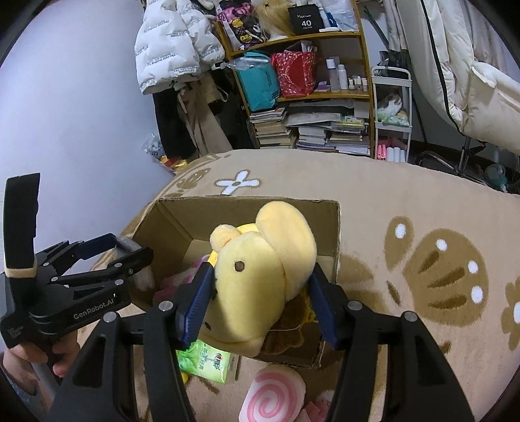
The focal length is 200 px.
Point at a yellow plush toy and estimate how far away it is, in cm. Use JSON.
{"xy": [264, 261], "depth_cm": 9.9}
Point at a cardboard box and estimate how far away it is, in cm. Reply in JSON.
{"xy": [177, 227], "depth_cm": 30.7}
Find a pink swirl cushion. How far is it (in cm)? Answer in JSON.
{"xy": [279, 384], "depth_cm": 13.5}
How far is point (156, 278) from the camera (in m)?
0.27
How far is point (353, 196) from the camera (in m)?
0.33
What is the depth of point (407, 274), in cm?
20.5
